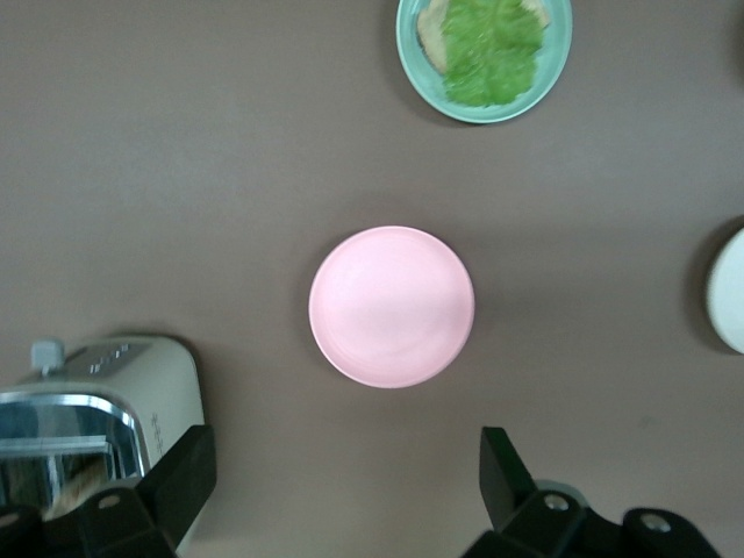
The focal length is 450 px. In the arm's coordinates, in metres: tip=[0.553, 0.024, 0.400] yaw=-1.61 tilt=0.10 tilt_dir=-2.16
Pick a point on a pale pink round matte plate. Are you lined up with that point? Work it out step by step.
Pale pink round matte plate: pixel (391, 293)
Going straight down, the gripper lands at: (341, 291)
Offset right in the picture ~ 0.061 m
Offset up in the picture ~ -0.005 m
Picture right, in the arm's axes = (cos(yaw), sin(yaw)) = (cos(-1.61), sin(-1.61)) = (-0.039, -0.999)
Picture up, in the arm's axes = (-sin(yaw), cos(yaw)) = (0.999, -0.039)
Move = offset right * picture right + offset up * picture up = 0.061 * (-0.039, -0.999) + (-0.005) * (0.999, -0.039) = (-0.007, -0.061) m
Target = tip + move = (0.553, 0.024) + (-0.007, -0.061) = (0.546, -0.037) m
Length of the move = sqrt((-0.007)**2 + (-0.061)**2) = 0.061 m
Lined up (within 0.02 m)? 0.061 >= 0.02, so no
